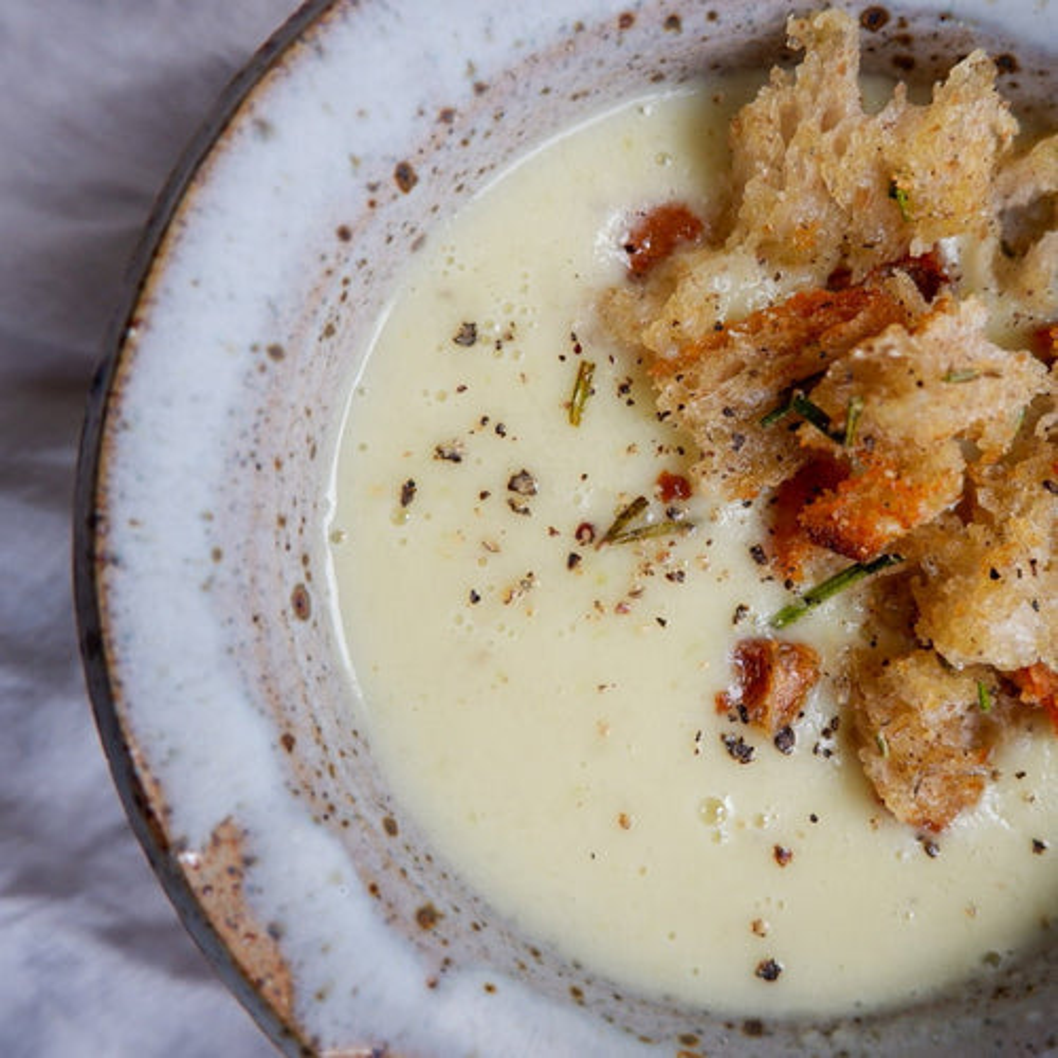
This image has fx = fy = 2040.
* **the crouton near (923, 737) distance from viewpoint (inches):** 10.1
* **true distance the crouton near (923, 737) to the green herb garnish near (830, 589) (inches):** 0.9
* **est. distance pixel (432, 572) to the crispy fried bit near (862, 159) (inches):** 2.9
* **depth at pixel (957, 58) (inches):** 10.0
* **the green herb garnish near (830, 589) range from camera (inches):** 10.2
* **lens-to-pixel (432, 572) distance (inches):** 10.3
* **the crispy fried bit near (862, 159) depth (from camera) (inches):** 9.9
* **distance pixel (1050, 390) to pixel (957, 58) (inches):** 1.7
